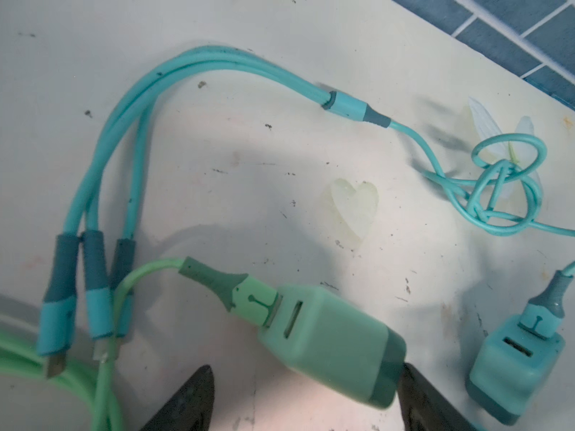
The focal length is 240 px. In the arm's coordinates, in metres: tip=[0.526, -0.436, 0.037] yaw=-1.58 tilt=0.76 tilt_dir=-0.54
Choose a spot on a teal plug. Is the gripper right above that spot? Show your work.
Teal plug: pixel (516, 369)
Spot straight below the gripper: (282, 361)
Offset right in the image ≈ 0.113 m
Offset up in the image ≈ -0.009 m
Image right, in the arm's axes = (cos(yaw), sin(yaw)) = (cos(-1.58), sin(-1.58)) = (-0.009, -1.000)
Image up, in the arm's axes = (-sin(yaw), cos(yaw)) = (1.000, -0.009)
Move = offset right · image right + offset up · image up = 0.113 · (-0.009, -1.000) + (-0.009) · (1.000, -0.009) = (-0.010, -0.113) m
New position = tip + move = (0.526, -0.436) + (-0.010, -0.113) = (0.516, -0.549) m
Length of the move = √((-0.010)² + (-0.113)²) = 0.113 m
Lined up (within 0.02 m)? 0.113 ≥ 0.02, so no
